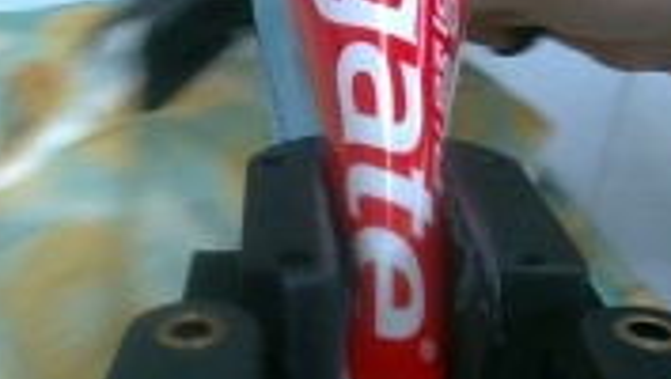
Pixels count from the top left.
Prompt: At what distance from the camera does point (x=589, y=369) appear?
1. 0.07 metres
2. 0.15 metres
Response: 1.

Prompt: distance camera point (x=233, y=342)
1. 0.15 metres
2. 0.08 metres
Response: 2.

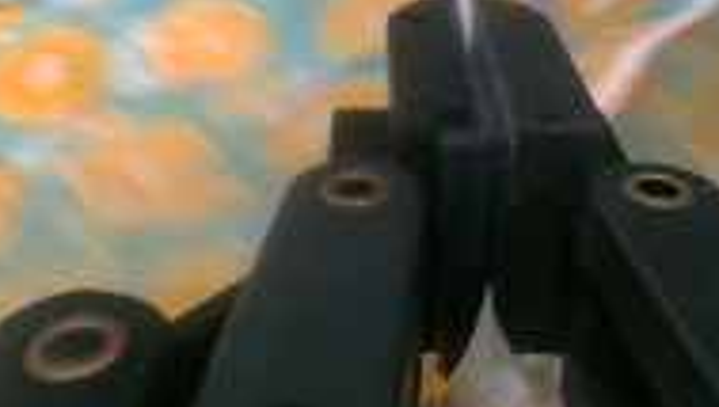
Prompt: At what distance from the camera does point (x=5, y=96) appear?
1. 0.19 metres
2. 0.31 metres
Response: 2.

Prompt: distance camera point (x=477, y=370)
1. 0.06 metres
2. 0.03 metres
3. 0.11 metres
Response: 3.

